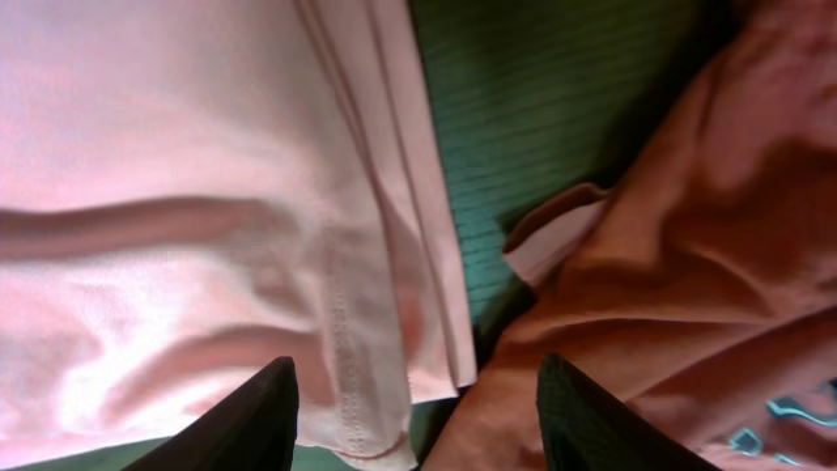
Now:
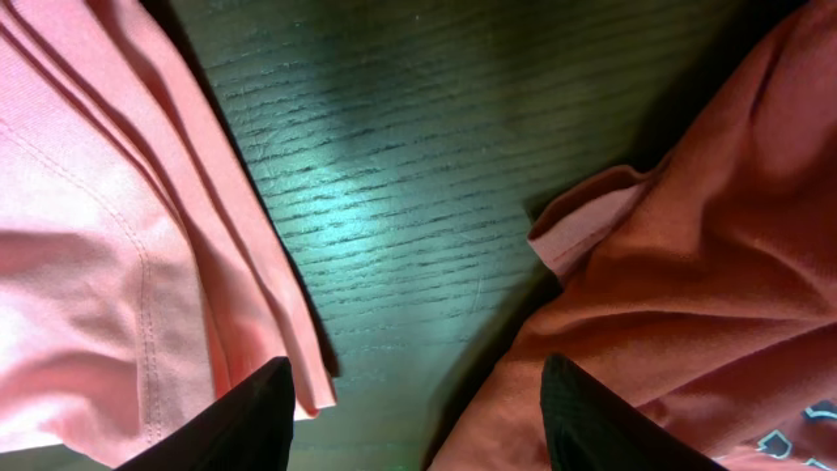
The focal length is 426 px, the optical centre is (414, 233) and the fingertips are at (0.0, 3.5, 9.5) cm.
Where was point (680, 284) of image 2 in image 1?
[642, 292]
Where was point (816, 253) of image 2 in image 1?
[760, 261]
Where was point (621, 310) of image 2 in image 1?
[591, 318]
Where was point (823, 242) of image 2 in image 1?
[763, 251]
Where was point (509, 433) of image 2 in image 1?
[492, 439]
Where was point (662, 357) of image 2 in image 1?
[631, 361]
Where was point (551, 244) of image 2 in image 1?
[524, 257]
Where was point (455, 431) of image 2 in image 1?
[442, 437]
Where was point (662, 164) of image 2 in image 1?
[621, 181]
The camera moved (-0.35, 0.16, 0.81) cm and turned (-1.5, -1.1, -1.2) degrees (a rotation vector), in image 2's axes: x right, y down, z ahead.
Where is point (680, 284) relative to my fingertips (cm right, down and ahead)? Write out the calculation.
In image 1: (642, 292)
Lens distortion: small
With the camera's turn undone = (642, 292) rotated by (1.5, 1.1, 1.2) degrees = (651, 286)
Parallax in x = 651 - 680 = -29 px
Pixels from centre = 651 - 414 = 237 px
Depth = (focal length × move right - pixels from centre × move ahead) / parallax = (426 × (-0.35) - 237 × 0.81) / (-29) = (-149.1 - 191.97) / (-29) = -341.07 / (-29) = 11.8 cm
Right of the camera = (x - centre x) × depth / focal length = (680 - 414) × 11.8 / 426 = 7.4 cm
Down from the camera = (y - centre y) × depth / focal length = (284 - 233) × 11.8 / 426 = 1.4 cm
From the fingertips = (right, down, depth) - fingertips = (7.4, 1.4, 11.8) - (0.0, 3.5, 9.5) = (7.4, -2.1, 2.3) cm
Would closing now pinch that exact spot? no
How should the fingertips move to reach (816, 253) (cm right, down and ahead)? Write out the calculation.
In image 1: (760, 261)
Lens distortion: small
With the camera's turn undone = (760, 261) rotated by (1.5, 1.1, 1.2) degrees = (773, 258)
Parallax in x = 773 - 816 = -43 px
Pixels from centre = 773 - 414 = 359 px
Depth = (focal length × move right - pixels from centre × move ahead) / parallax = (426 × (-0.35) - 359 × 0.81) / (-43) = (-149.1 - 290.79) / (-43) = -439.89 / (-43) = 10.2 cm
Right of the camera ≈ 9.8 cm
Down from the camera ≈ 0.5 cm
From the fingertips = (right, down, depth) - fingertips = (9.8, 0.5, 10.2) - (0.0, 3.5, 9.5) = (9.8, -3.0, 0.7) cm
Would closing now pinch that exact spot? no
